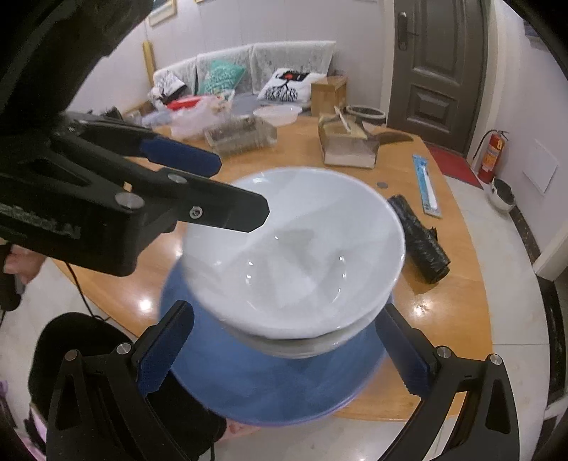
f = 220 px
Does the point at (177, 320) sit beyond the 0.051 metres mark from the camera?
Yes.
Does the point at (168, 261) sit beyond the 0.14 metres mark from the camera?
Yes.
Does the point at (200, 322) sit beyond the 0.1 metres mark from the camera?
Yes.
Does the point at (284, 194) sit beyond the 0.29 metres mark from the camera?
No.
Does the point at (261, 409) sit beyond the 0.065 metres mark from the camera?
Yes.
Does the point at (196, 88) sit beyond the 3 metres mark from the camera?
No.
